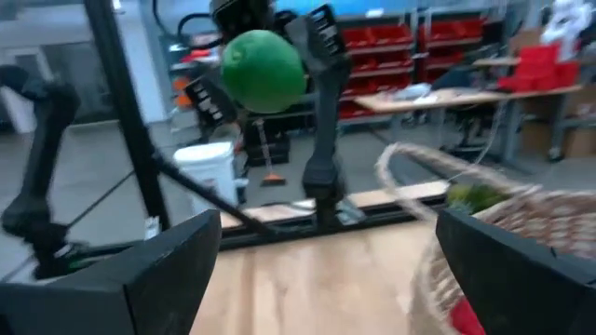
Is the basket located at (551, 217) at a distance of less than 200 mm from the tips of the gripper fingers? no
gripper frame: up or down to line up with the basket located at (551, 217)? down
